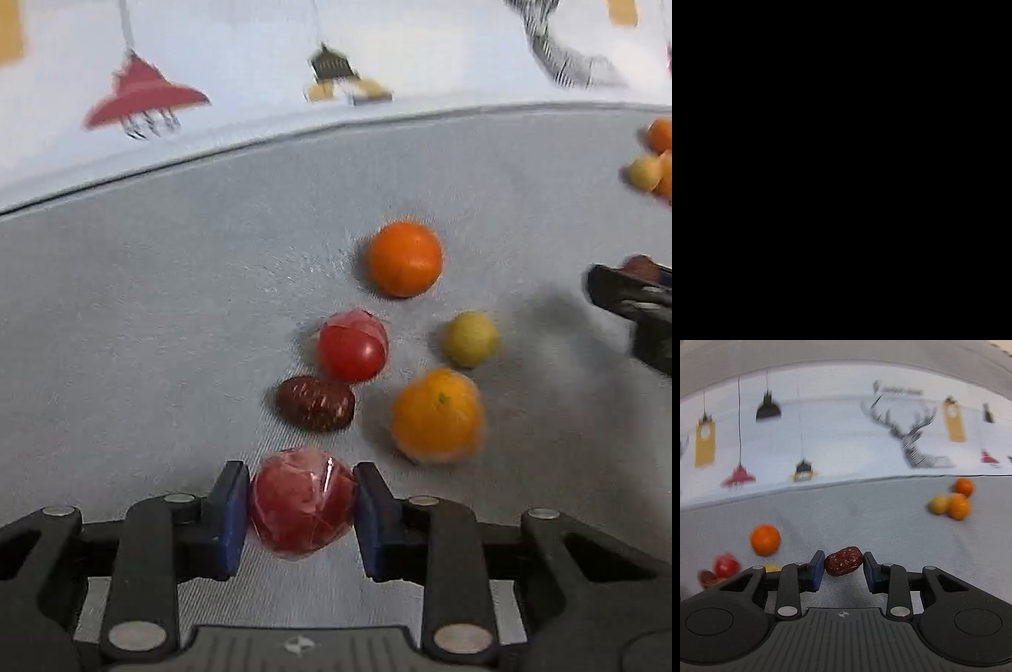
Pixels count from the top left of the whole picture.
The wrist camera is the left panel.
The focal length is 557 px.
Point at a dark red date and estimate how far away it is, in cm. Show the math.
Pixel: (317, 403)
Edges: (270, 396), (354, 411)
Apparent size = √((354 - 270)² + (411 - 396)²) = 85 px
Real size ≈ 3.5 cm
Distance = focal length · real size / apparent size = 557 · 3.5 / 85 = 22.9 cm
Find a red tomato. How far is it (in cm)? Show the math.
Pixel: (352, 344)
Edges: (315, 356), (388, 338)
Apparent size = √((388 - 315)² + (356 - 338)²) = 75 px
Real size ≈ 3.1 cm
Distance = focal length · real size / apparent size = 557 · 3.1 / 75 = 23.0 cm
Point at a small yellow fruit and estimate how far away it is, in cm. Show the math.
Pixel: (471, 337)
Edges: (442, 359), (492, 321)
Apparent size = √((492 - 442)² + (359 - 321)²) = 63 px
Real size ≈ 2.9 cm
Distance = focal length · real size / apparent size = 557 · 2.9 / 63 = 25.6 cm
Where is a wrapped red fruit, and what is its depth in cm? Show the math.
Pixel: (302, 509)
Edges: (302, 448), (302, 556)
Apparent size = 556 - 448 = 108 px
Real size ≈ 2.7 cm
Distance = focal length · real size / apparent size = 557 · 2.7 / 108 = 13.9 cm
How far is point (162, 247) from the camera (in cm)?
26.8
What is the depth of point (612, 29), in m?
0.452
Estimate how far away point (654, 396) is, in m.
0.257
